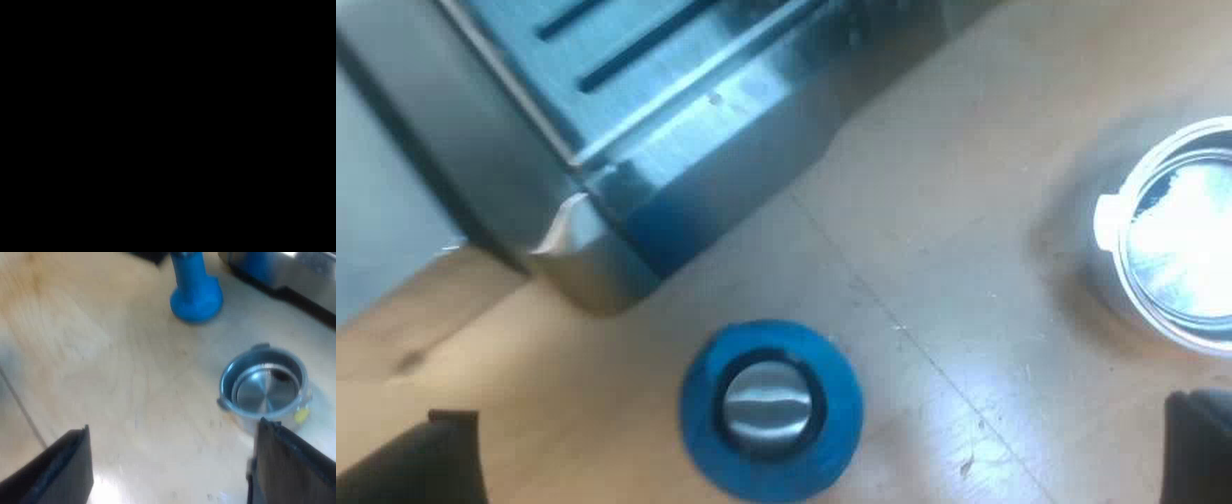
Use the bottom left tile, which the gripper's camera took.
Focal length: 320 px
Q1. What depth would a depth sensor at the camera report for point [241, 264]?
A1. 30.0 cm.

Q2. Ranking the round metal holder located at [265, 386] and point [40, 373] by distance from the camera, which comes out farther?
A2. Point [40, 373].

Q3. is the camera less than 20 cm away from point [97, 465]
Write 1 for yes and 0 for no.
A3. 0

